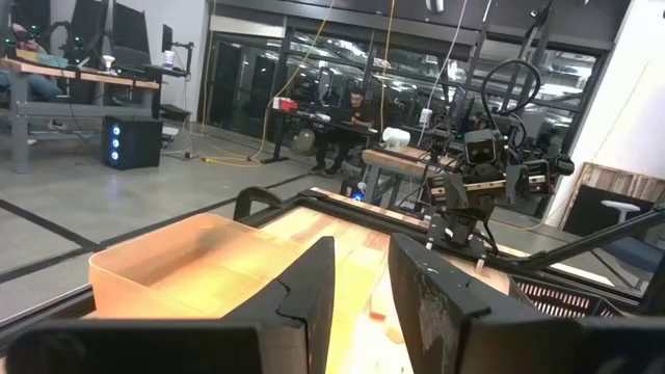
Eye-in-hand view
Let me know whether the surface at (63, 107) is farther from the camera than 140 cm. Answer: yep
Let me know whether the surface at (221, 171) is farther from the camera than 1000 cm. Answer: nope
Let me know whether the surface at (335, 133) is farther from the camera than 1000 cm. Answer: nope
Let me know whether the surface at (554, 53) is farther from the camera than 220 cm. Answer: yep
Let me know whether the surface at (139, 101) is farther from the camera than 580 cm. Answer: nope
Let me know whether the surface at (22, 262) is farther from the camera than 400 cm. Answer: nope
